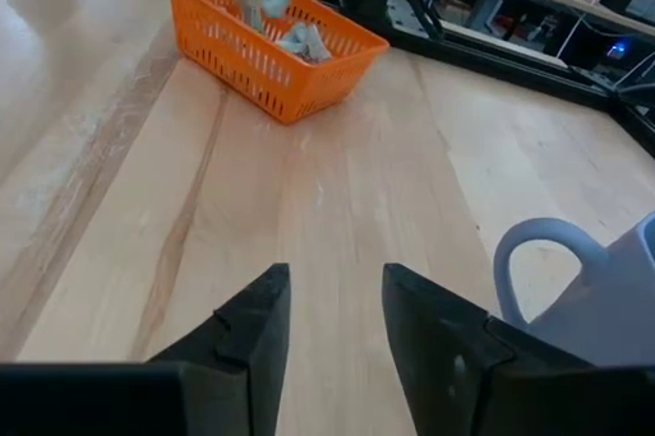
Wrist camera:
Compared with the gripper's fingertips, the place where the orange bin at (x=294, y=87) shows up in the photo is higher.
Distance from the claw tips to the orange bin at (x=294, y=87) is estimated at 0.20 m.
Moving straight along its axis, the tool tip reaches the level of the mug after 0.02 m.
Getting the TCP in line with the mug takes 0.10 m right and 0.03 m down.
